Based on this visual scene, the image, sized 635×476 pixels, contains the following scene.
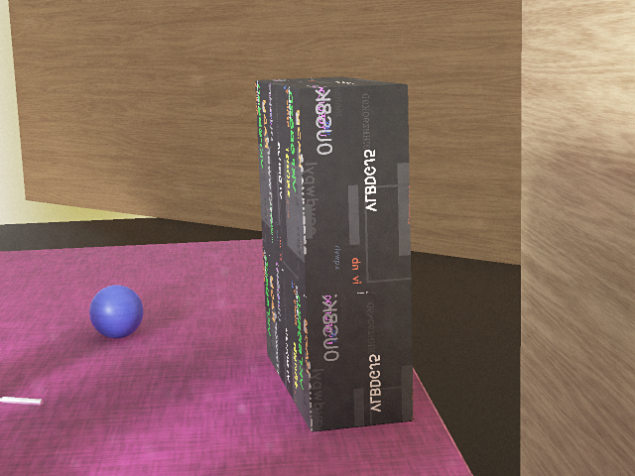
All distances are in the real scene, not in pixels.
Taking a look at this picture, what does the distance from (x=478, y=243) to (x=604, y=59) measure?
2.98 meters

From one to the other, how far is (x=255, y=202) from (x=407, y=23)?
1130 millimetres

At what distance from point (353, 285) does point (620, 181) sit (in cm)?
38.8

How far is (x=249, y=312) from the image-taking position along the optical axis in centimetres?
83.9

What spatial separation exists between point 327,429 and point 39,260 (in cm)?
58.5

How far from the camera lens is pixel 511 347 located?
2.76 metres

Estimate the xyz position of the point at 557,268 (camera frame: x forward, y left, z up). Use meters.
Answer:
(1.056, -0.244, -0.031)

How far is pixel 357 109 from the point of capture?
550mm

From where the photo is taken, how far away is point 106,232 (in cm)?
469.0

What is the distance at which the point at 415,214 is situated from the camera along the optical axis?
4019 millimetres

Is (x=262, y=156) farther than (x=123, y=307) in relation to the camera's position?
No

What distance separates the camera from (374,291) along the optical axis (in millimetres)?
570

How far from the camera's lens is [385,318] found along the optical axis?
0.57 metres

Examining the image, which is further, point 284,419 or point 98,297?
point 98,297

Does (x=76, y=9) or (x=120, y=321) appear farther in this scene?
(x=76, y=9)

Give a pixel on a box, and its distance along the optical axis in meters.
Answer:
(337, 247), 0.561 meters

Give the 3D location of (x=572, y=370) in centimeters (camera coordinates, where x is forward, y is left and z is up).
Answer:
(102.0, -25.1, -13.0)

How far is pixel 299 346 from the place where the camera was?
59.5 centimetres
